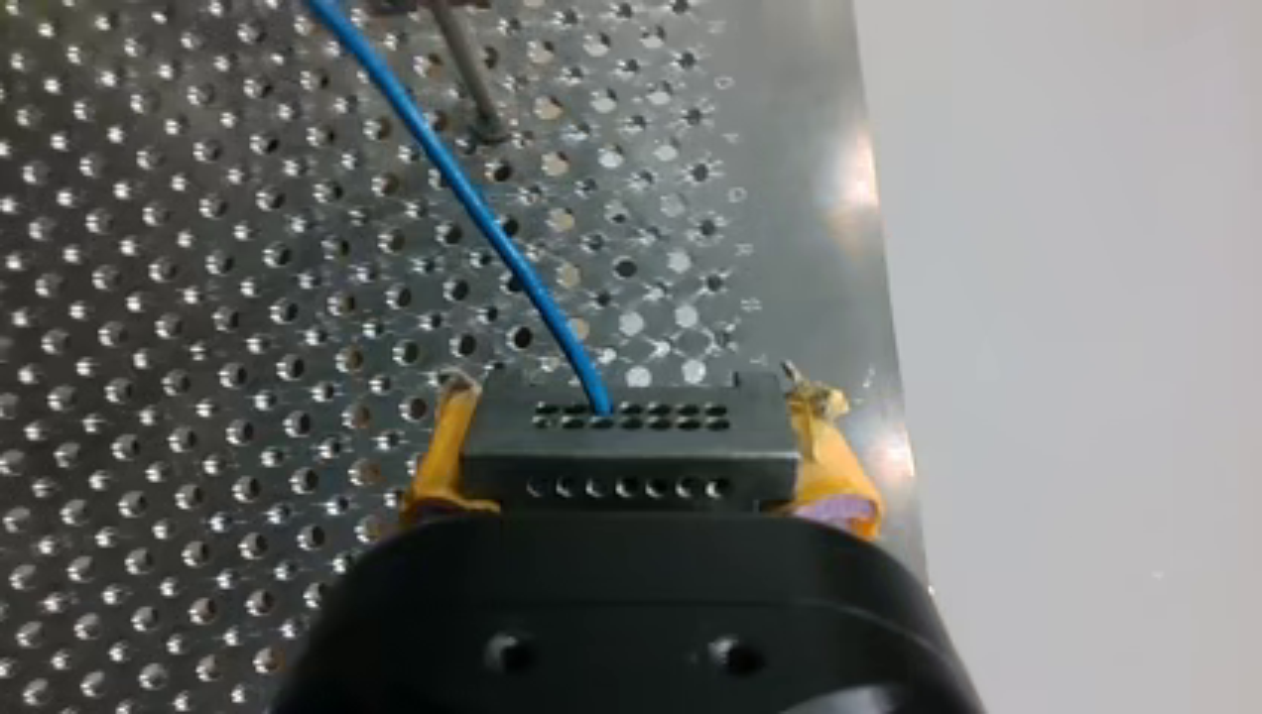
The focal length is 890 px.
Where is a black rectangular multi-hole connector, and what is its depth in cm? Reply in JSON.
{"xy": [689, 450], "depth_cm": 11.0}
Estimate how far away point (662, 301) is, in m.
0.33
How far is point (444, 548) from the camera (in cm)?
8.4
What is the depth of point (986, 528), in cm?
33.3
